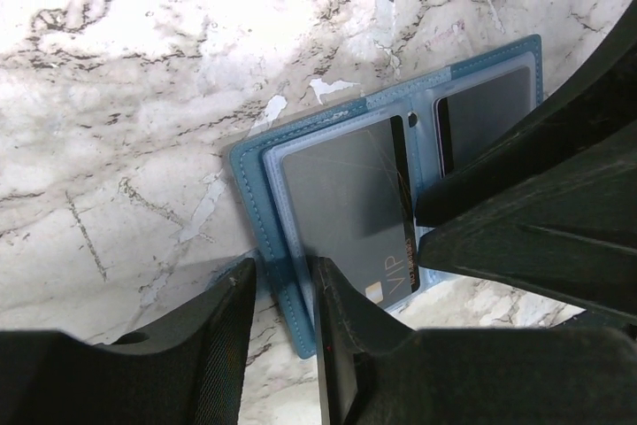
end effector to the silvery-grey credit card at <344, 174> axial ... 1.1 in
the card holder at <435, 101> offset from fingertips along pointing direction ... 2.2 in
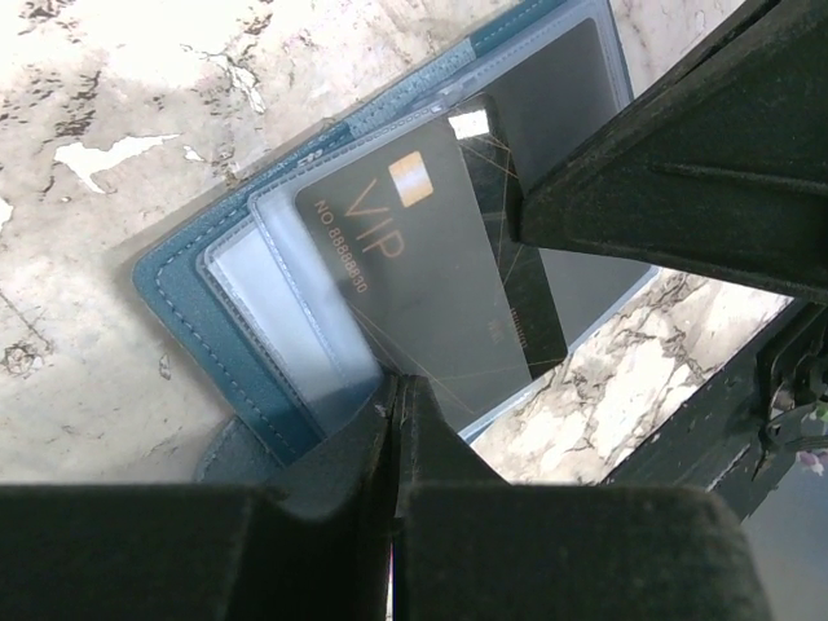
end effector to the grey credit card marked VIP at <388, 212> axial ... 0.9 in
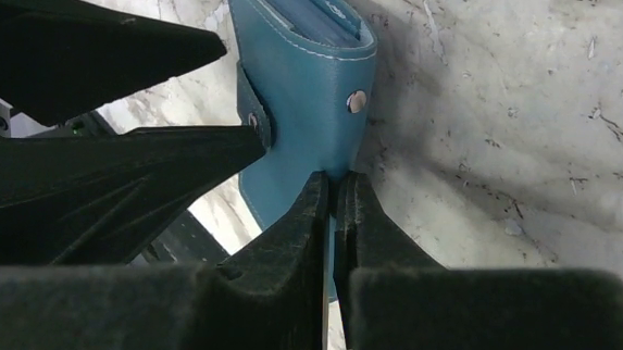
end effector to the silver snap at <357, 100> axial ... 0.2 in
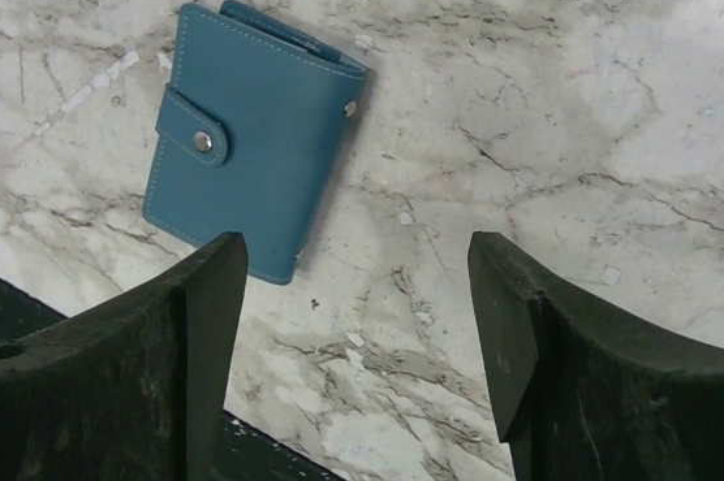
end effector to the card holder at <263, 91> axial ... 3.4 in
